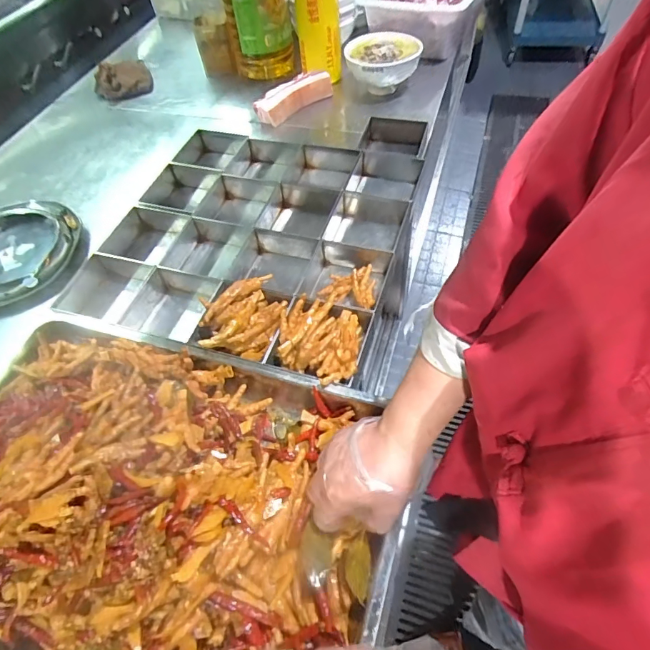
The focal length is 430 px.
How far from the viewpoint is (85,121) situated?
1.180 meters

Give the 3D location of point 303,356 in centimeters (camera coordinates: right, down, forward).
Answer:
(-2.9, 4.2, 58.1)

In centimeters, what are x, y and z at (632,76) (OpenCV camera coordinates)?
(17.4, -14.0, 24.5)

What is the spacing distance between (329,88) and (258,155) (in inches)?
11.83

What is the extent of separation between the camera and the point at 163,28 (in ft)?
5.495

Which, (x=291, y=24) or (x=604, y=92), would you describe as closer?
(x=604, y=92)

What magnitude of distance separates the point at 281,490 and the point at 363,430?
12.5cm

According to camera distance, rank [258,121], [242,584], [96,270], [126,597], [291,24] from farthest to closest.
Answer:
[291,24], [258,121], [96,270], [242,584], [126,597]

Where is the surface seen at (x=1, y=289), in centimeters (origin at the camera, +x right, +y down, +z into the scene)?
(-58.4, -6.4, 78.5)

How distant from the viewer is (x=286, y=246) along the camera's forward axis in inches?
30.27

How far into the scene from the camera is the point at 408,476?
400 mm

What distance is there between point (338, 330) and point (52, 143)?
1.036 m

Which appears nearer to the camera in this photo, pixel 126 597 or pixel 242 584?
pixel 126 597

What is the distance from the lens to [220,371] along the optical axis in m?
0.583

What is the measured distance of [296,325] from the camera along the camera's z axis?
24.26 inches

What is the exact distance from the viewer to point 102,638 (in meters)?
0.386

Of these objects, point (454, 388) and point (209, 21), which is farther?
point (209, 21)

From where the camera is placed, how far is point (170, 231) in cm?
85.0

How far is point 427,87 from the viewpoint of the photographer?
113.2 cm

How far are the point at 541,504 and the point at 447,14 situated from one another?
4.126ft

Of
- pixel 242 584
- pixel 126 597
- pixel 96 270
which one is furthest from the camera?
pixel 96 270

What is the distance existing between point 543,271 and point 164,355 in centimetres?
49.5

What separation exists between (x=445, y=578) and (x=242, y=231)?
1.053 m
